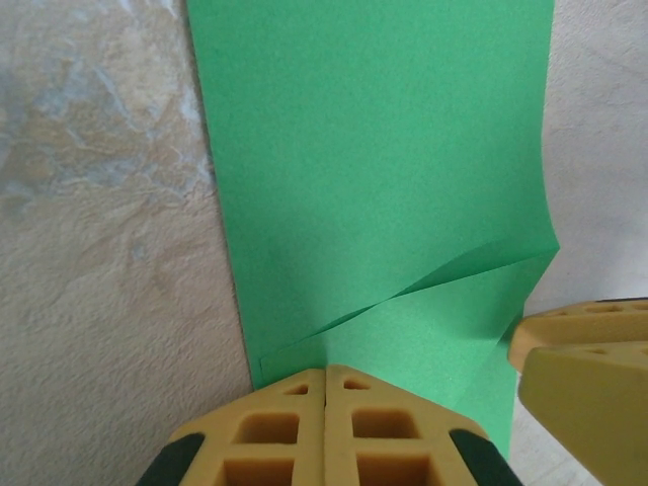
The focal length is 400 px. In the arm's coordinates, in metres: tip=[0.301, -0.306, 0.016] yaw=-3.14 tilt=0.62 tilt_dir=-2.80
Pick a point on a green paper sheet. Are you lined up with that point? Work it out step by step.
Green paper sheet: pixel (375, 126)
Going straight down, the gripper lands at: (322, 383)
Error right in the image ~ 0.012 m
Error up in the image ~ 0.059 m
Image right, in the arm's axes = (cos(yaw), sin(yaw)) = (cos(-3.14), sin(-3.14)) = (-1.000, -0.002)
Image up, in the arm's axes = (-sin(yaw), cos(yaw)) = (0.002, -1.000)
Move = error right * image right + error up * image up = 0.012 * (-1.000, -0.002) + 0.059 * (0.002, -1.000) = (-0.012, -0.059) m
New position = tip + move = (0.301, -0.306) + (-0.012, -0.059) = (0.289, -0.365) m
Distance to move = sqrt((-0.012)**2 + (-0.059)**2) = 0.060 m
Lined up (within 0.02 m)? 0.060 >= 0.02, so no
